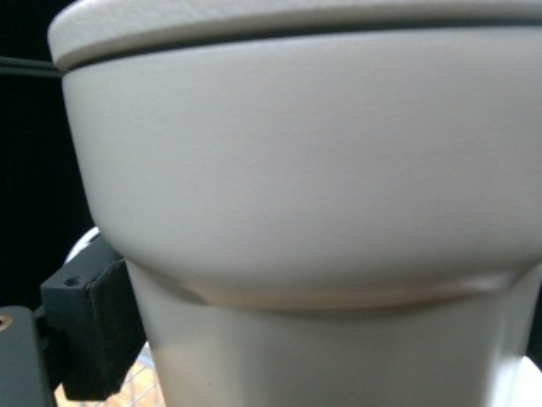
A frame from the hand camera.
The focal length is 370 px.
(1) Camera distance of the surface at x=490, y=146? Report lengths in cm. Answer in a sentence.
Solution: That's 4.2cm.
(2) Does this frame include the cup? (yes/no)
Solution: Yes.
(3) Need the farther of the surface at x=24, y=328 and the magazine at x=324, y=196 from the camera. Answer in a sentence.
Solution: I don't see a magazine.
